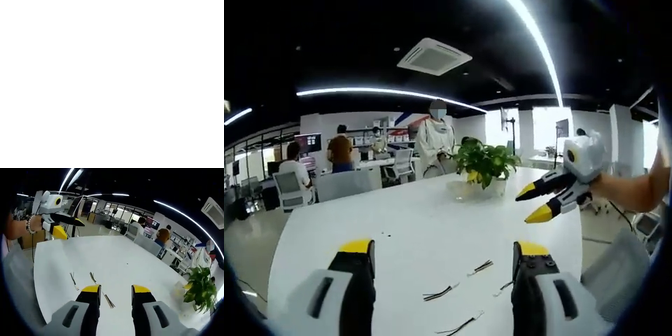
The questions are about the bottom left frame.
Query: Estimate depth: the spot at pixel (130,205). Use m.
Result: Around 5.24 meters.
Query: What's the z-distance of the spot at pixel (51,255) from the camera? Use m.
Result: Around 0.33 meters.
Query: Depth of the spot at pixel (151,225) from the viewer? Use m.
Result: Around 2.76 meters.
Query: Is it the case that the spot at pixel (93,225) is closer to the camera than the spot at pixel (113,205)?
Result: Yep.
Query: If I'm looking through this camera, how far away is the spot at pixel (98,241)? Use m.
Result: Around 0.71 meters.
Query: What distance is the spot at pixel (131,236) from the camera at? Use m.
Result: Around 2.33 meters.
